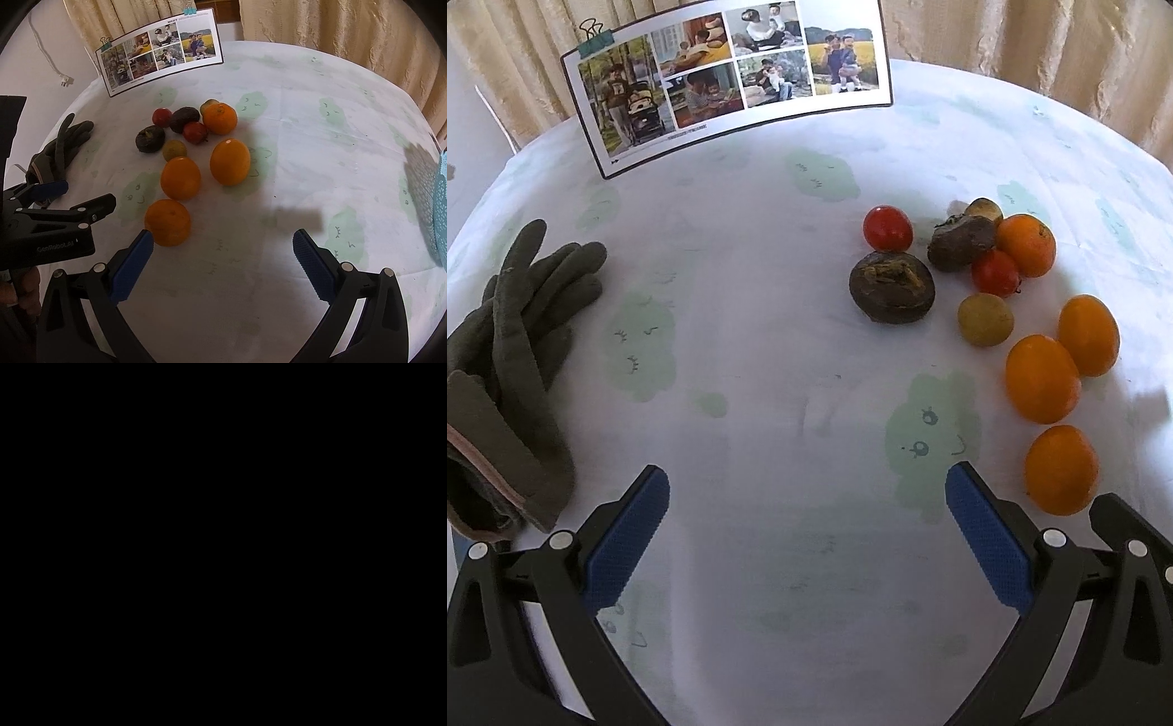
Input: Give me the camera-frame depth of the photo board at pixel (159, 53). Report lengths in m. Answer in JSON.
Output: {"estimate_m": 0.281}
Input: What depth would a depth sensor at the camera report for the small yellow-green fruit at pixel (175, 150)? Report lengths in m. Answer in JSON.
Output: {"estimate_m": 0.172}
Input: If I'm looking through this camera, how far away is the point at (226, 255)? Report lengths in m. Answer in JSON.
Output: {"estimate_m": 0.134}
